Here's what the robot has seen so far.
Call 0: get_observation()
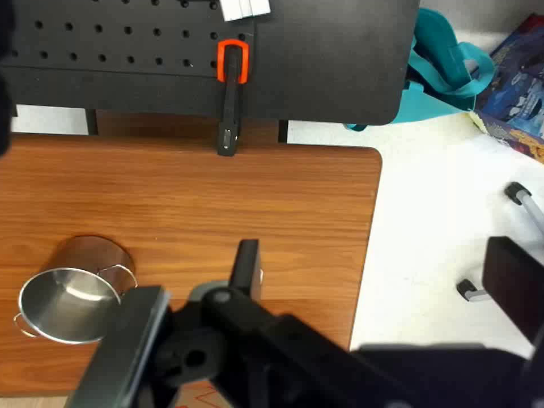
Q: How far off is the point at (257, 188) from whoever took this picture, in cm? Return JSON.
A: {"estimate_cm": 44.7}
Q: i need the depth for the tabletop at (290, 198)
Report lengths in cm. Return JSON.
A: {"estimate_cm": 45.4}
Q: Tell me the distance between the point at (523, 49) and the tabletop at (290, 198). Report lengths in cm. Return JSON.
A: {"estimate_cm": 82.6}
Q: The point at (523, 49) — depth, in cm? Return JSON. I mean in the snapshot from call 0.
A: {"estimate_cm": 93.6}
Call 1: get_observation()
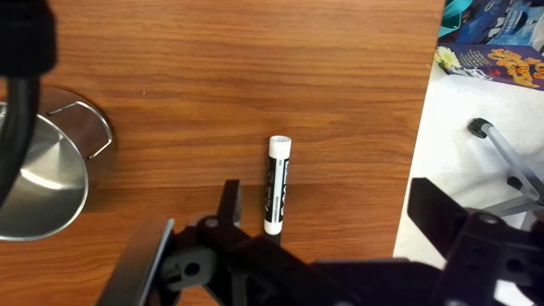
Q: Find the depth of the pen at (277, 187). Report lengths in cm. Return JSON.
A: {"estimate_cm": 26.9}
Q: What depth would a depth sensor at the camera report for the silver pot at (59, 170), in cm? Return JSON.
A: {"estimate_cm": 25.9}
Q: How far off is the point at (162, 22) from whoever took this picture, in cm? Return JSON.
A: {"estimate_cm": 23.1}
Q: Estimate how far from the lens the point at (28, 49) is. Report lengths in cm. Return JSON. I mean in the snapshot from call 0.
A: {"estimate_cm": 39.0}
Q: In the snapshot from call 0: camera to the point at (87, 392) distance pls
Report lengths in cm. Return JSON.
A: {"estimate_cm": 8.0}
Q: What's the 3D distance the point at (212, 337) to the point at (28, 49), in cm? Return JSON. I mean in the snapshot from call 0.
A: {"estimate_cm": 38.8}
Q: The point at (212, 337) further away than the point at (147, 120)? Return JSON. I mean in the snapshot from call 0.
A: {"estimate": false}
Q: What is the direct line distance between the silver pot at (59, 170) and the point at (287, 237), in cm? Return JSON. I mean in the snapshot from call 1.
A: {"estimate_cm": 21.1}
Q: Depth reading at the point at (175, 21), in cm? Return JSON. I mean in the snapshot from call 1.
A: {"estimate_cm": 23.2}
